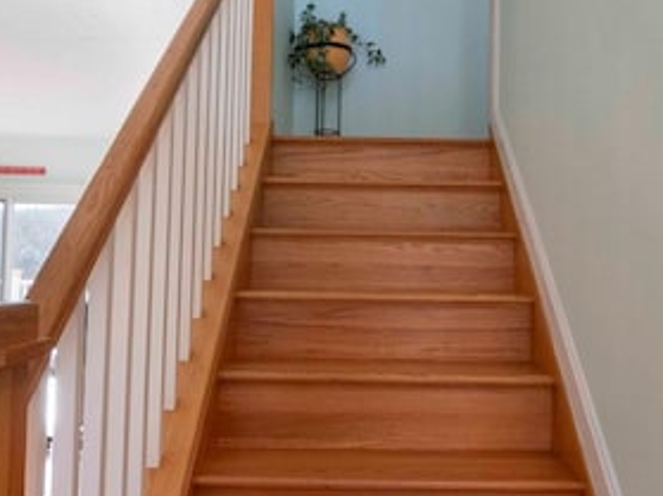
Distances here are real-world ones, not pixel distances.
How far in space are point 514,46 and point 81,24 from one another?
2.88 m

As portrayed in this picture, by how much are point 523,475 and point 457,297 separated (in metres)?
0.62

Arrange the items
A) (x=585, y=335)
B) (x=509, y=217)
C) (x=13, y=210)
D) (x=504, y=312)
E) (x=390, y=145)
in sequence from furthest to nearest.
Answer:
1. (x=13, y=210)
2. (x=390, y=145)
3. (x=509, y=217)
4. (x=504, y=312)
5. (x=585, y=335)

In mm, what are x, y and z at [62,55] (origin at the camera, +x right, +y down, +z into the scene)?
(-1843, -1337, 5131)

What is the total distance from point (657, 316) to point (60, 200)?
7.91m

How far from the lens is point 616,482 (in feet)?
4.67

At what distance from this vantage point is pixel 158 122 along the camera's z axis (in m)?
1.28

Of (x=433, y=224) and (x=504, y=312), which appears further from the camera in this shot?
(x=433, y=224)

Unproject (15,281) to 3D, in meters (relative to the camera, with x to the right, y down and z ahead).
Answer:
(-3.48, 0.36, 8.32)

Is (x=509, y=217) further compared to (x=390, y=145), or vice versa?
(x=390, y=145)

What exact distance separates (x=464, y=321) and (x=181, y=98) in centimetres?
109

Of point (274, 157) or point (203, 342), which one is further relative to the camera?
point (274, 157)

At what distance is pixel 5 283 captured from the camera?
829 cm

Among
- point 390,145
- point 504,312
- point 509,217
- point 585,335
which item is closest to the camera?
point 585,335

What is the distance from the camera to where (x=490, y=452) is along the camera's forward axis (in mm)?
1854

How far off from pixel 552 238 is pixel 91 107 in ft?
18.6

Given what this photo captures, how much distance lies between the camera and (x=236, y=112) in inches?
95.2

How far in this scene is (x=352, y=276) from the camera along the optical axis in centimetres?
246

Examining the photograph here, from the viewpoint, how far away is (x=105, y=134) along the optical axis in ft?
25.9

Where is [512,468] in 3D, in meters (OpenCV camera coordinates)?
(0.43, 0.52, 1.70)

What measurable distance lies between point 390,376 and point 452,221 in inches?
37.5

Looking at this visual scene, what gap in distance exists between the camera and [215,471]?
65.5 inches

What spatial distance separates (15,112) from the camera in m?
7.04
